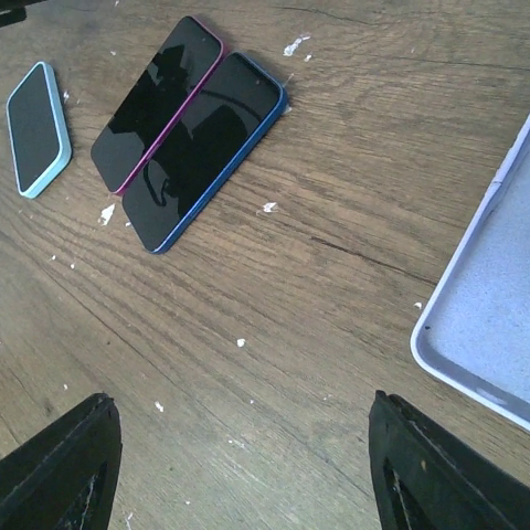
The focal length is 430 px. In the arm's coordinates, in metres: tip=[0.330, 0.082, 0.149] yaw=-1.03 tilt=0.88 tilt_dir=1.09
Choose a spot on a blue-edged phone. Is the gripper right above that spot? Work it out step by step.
Blue-edged phone: pixel (242, 99)
Spot straight below the gripper: (398, 403)
Error right in the picture ≈ -0.080 m
Error up in the picture ≈ 0.195 m
Picture right, in the arm's axes = (cos(yaw), sin(yaw)) = (cos(-1.03), sin(-1.03)) = (0.515, -0.857)
Picture up, in the arm's axes = (-sin(yaw), cos(yaw)) = (0.857, 0.515)
Move = error right * picture right + error up * picture up = -0.080 * (0.515, -0.857) + 0.195 * (0.857, 0.515) = (0.126, 0.169) m
Target = tip + move = (0.330, 0.082) + (0.126, 0.169) = (0.456, 0.251) m
Distance to move = sqrt(0.126^2 + 0.169^2) = 0.211 m
Lined up (within 0.02 m)? 0.211 >= 0.02, so no
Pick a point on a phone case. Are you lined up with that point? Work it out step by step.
Phone case: pixel (62, 159)
Spot straight below the gripper: (398, 403)
Error right in the picture ≈ -0.286 m
Error up in the picture ≈ 0.216 m
Picture right, in the arm's axes = (cos(yaw), sin(yaw)) = (cos(-1.03), sin(-1.03)) = (0.515, -0.857)
Picture up, in the arm's axes = (-sin(yaw), cos(yaw)) = (0.857, 0.515)
Move = error right * picture right + error up * picture up = -0.286 * (0.515, -0.857) + 0.216 * (0.857, 0.515) = (0.038, 0.356) m
Target = tip + move = (0.330, 0.082) + (0.038, 0.356) = (0.368, 0.438) m
Distance to move = sqrt(0.038^2 + 0.356^2) = 0.358 m
Lined up (within 0.02 m)? 0.358 >= 0.02, so no
